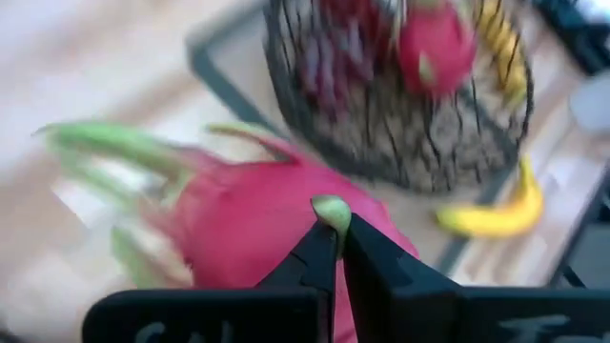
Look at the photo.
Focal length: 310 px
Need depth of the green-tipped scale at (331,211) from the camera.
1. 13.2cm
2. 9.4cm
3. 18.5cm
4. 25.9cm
2.
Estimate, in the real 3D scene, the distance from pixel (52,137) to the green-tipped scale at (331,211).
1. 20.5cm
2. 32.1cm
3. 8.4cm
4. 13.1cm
2.
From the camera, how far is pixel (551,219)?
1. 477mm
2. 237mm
1.
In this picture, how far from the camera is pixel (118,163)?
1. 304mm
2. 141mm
1.
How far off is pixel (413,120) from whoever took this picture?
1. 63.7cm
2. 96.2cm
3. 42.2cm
3.
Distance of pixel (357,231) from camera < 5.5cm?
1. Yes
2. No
2.
